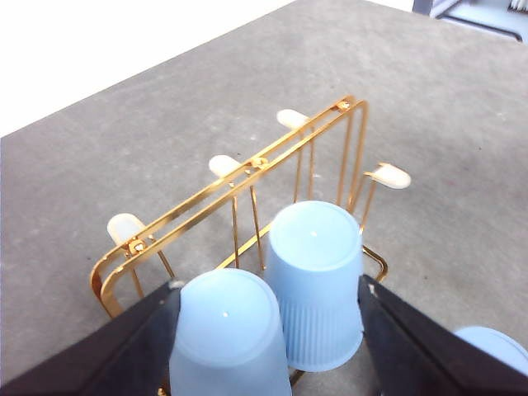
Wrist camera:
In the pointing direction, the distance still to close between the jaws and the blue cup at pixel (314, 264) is 8.4 cm.
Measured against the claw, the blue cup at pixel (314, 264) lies right.
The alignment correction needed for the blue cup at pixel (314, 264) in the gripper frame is 2.5 cm to the right and 4.1 cm down.
